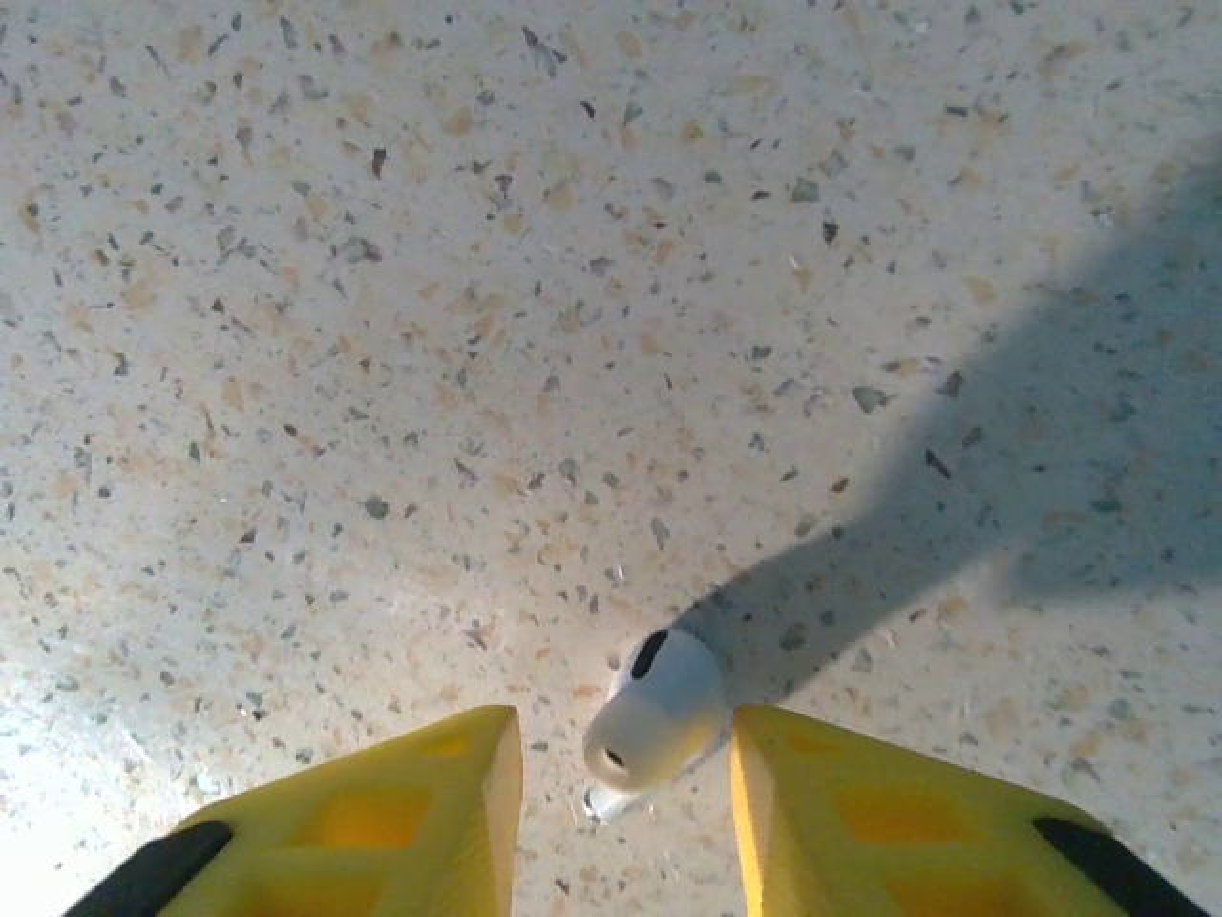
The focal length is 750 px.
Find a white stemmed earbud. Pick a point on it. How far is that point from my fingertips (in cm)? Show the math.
Where the fingertips would meet: at (624, 744), depth ≈ 9.3 cm
White stemmed earbud: at (659, 721), depth ≈ 9.2 cm
Ahead = object depth - fingertip depth = 9.2 - 9.3 = -0.1 cm
Right of the fingertips ≈ 0.4 cm
Down from the fingertips ≈ -0.3 cm
Total distance = √(ahead² + right² + down²) = √((-0.1)² + 0.4² + (-0.3)²) = 0.5 cm
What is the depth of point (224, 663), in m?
0.122
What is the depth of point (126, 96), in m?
0.104
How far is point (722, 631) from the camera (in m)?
0.105
